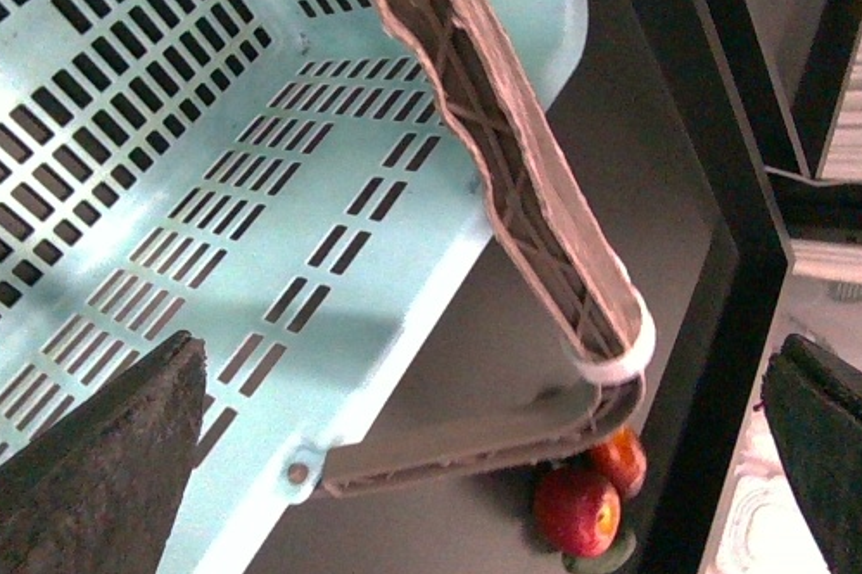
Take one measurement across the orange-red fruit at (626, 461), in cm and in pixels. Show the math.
True span ~ 4.7 cm
Opposite edges: (606, 476), (643, 451)
Span in the image = sqrt((643 - 606)**2 + (476 - 451)**2) = 45 px
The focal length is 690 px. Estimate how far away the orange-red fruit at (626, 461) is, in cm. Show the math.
Distance = focal length * true span / span in the image = 690 * 4.7 / 45 = 72.1 cm
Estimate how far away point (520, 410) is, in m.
0.20
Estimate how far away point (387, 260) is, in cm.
27.5
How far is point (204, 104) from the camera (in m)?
0.41
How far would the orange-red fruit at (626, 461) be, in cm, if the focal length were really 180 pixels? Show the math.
Distance = focal length * true span / span in the image = 180 * 4.7 / 45 = 18.8 cm
